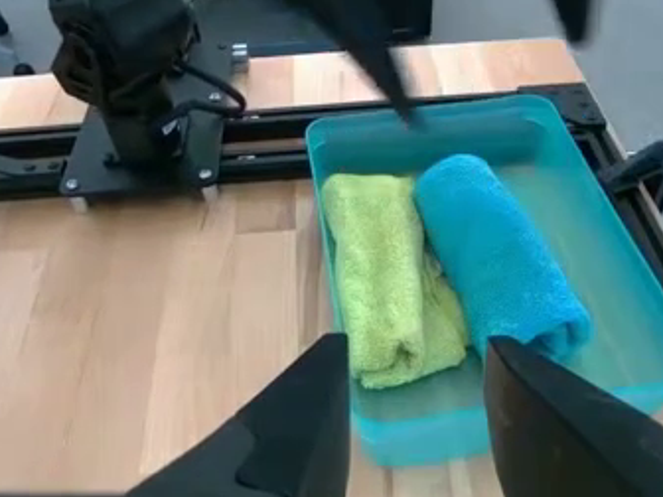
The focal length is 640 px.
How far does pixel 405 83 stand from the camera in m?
0.26

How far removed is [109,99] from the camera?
47.1 cm

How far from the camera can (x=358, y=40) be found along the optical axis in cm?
24.6

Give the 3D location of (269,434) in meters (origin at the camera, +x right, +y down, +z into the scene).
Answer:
(-0.007, 0.021, 0.071)

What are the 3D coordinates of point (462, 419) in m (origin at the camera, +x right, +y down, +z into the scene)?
(0.067, 0.087, 0.322)

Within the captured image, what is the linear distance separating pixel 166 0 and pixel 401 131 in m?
0.19

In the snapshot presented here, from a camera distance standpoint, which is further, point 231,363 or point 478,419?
point 231,363

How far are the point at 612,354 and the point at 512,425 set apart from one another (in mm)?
355

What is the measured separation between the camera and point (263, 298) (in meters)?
0.45

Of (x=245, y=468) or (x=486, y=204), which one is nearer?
(x=245, y=468)

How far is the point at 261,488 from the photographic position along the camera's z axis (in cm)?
6.1

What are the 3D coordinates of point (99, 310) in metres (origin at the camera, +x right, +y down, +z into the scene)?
(-0.163, 0.044, 0.452)

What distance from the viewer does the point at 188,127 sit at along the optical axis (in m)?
0.54

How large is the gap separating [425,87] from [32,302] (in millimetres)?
393

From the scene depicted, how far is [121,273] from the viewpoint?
47.6cm

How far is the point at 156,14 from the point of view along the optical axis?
1.445ft

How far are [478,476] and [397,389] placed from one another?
71 mm

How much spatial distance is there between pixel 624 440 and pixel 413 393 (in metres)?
0.34

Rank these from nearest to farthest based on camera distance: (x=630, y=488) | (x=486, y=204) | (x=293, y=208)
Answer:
(x=630, y=488)
(x=486, y=204)
(x=293, y=208)

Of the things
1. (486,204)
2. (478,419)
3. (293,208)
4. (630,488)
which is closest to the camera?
(630,488)

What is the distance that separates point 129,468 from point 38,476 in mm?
52

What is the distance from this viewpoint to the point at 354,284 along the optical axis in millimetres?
392

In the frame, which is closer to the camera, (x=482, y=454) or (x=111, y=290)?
(x=482, y=454)
